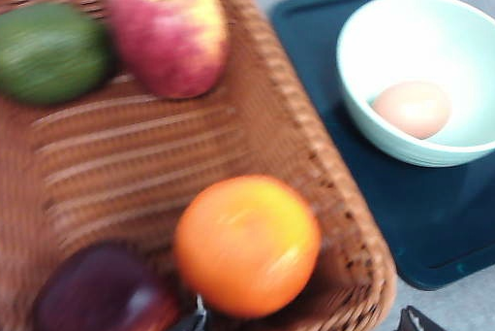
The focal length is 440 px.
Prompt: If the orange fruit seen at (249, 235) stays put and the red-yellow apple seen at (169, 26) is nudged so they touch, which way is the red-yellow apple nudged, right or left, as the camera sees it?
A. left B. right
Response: B. right

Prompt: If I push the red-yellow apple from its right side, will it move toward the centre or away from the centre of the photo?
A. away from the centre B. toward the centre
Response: A. away from the centre

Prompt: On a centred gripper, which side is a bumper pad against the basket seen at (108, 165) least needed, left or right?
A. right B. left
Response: A. right

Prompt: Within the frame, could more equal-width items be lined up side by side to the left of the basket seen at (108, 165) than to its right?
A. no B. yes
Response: A. no

